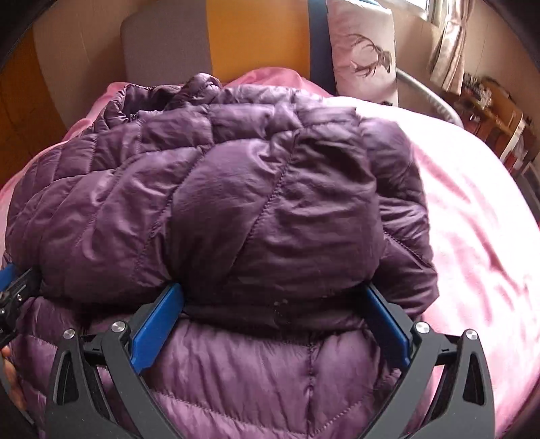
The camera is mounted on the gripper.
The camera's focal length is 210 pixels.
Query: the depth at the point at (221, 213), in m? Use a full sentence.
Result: The range from the camera to the point at (221, 213) is 0.090 metres.
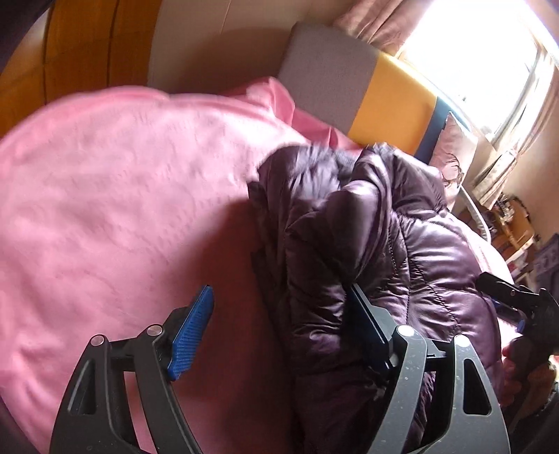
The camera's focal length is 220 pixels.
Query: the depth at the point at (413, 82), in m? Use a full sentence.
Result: The range from the camera to the point at (413, 82) is 0.691 metres.
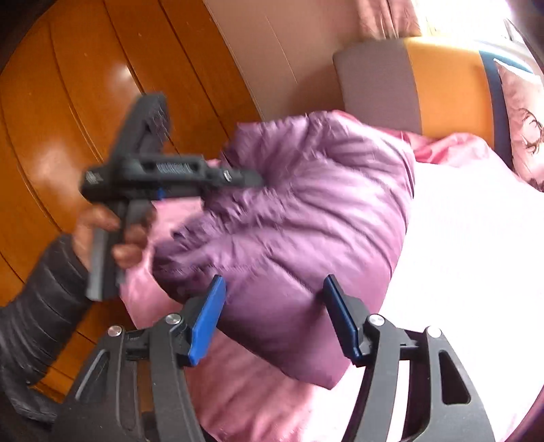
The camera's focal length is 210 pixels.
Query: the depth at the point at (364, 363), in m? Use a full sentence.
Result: The range from the camera to the point at (364, 363) is 0.063 metres.
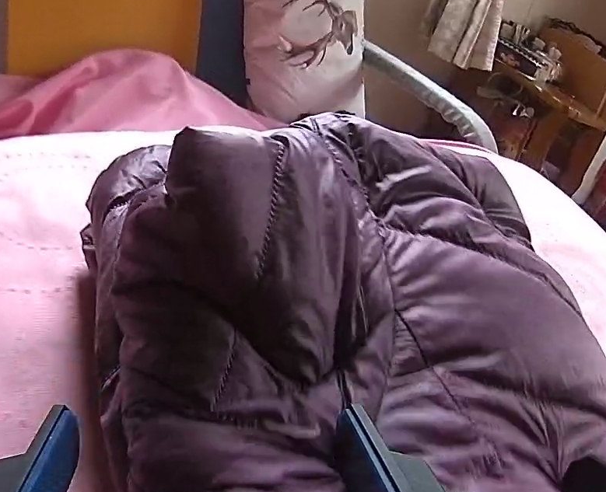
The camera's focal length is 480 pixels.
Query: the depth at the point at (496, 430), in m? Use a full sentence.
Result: The range from the camera to the point at (496, 430) is 0.123 metres.
